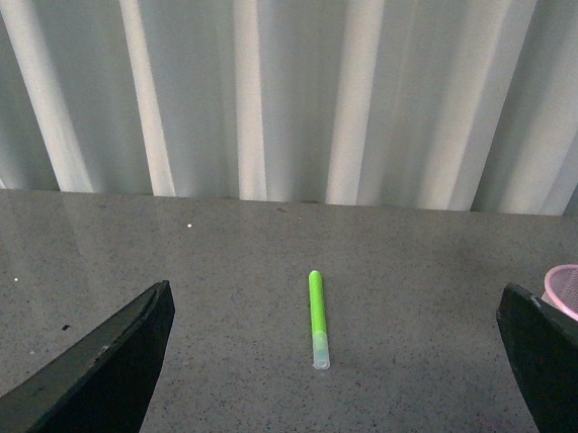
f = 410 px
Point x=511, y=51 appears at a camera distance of fifty-three centimetres.
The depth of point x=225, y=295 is forty-eight centimetres.
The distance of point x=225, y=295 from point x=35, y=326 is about twenty centimetres.
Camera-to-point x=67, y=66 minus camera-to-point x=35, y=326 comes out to sixteen centimetres.
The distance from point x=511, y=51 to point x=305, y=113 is thirty centimetres.
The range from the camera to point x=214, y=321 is forty-five centimetres.
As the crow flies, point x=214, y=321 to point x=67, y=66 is forty-four centimetres.
